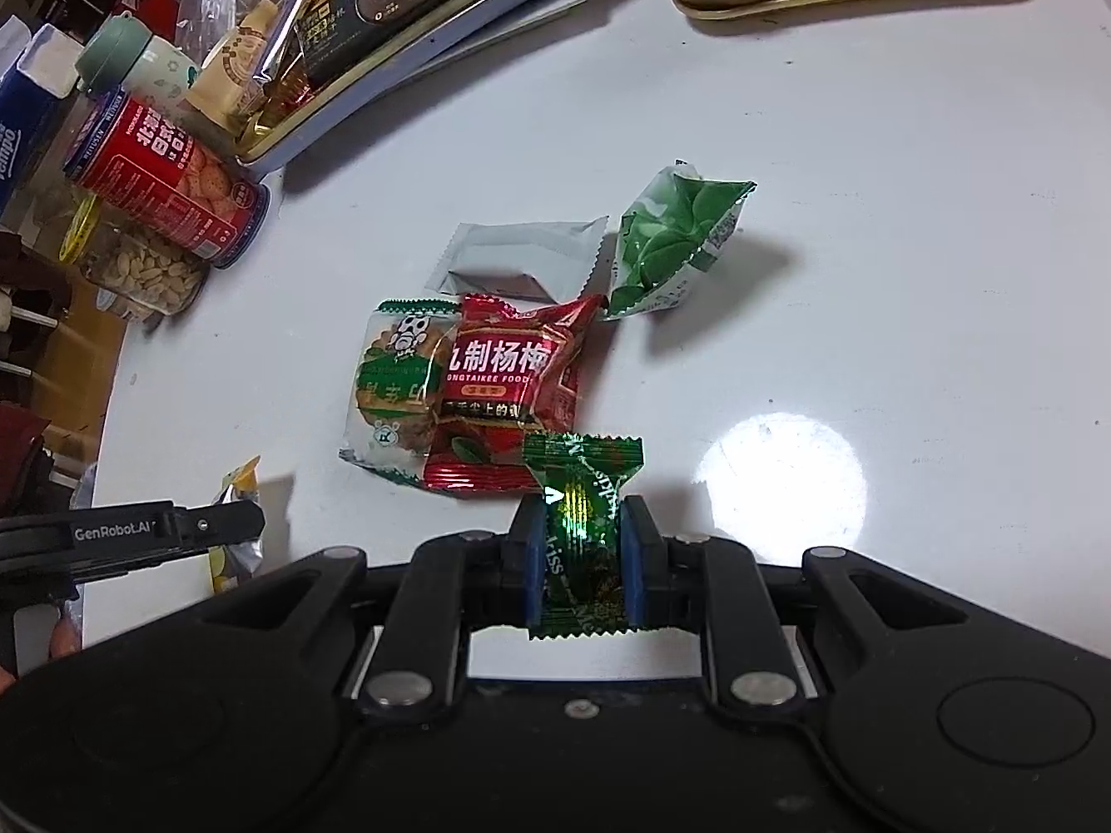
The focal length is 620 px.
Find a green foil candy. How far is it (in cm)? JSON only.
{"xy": [582, 473], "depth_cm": 14.0}
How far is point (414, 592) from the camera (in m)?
0.076
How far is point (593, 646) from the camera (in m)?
0.193
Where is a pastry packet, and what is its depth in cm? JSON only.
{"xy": [675, 232], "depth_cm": 20.1}
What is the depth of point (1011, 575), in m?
0.141
